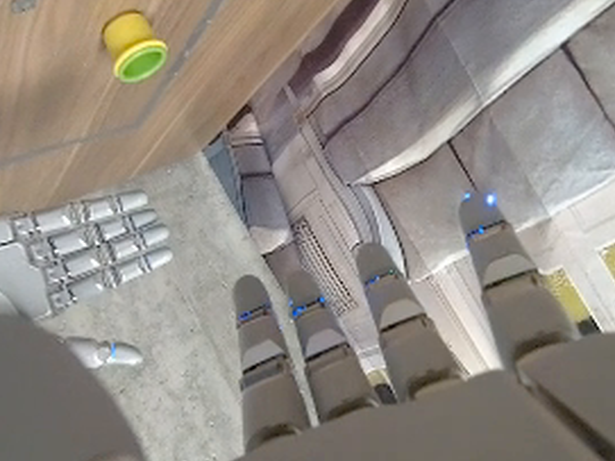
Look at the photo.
Prompt: What's the camera depth reading for the cup? Answer in a sentence.
Response: The cup appears at a camera distance of 47.2 cm.

